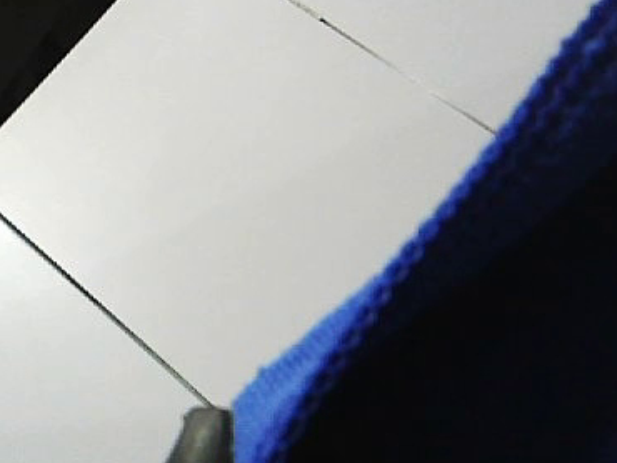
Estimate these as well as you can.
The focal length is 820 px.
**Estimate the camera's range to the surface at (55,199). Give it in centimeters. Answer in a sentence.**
It's roughly 82.5cm from the lens.

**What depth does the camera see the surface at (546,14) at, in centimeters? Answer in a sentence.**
That's 83.2cm.

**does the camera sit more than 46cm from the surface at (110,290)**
yes

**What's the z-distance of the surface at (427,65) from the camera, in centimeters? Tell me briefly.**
Approximately 83.2cm.

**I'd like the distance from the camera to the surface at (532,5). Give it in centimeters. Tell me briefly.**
About 83.6cm from the camera.

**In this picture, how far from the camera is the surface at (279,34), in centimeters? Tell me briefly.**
Roughly 86.0cm.

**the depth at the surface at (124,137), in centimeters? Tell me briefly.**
Roughly 83.9cm.

